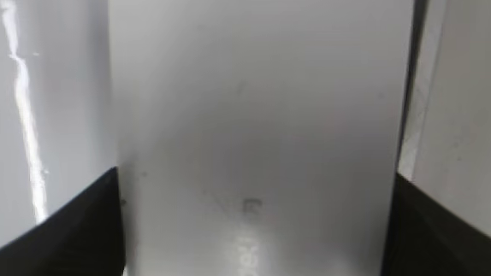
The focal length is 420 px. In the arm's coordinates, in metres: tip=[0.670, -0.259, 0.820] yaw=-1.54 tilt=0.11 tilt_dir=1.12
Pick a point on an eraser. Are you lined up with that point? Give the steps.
Eraser: at (263, 111)
Spot straight below the gripper: (246, 192)
Error right in the image ≈ 0.004 m
Error up in the image ≈ 0.033 m
Image right, in the arm's axes = (cos(yaw), sin(yaw)) = (cos(-1.54), sin(-1.54)) = (0.031, -1.000)
Image up, in the arm's axes = (-sin(yaw), cos(yaw)) = (1.000, 0.031)
Move = error right × image right + error up × image up = 0.004 × (0.031, -1.000) + 0.033 × (1.000, 0.031) = (0.033, -0.003) m
Target = tip + move = (0.670, -0.259) + (0.033, -0.003) = (0.703, -0.262) m
Length of the move = √(0.033² + (-0.003)²) = 0.033 m
Lined up (within 0.02 m)? 0.033 ≥ 0.02, so no
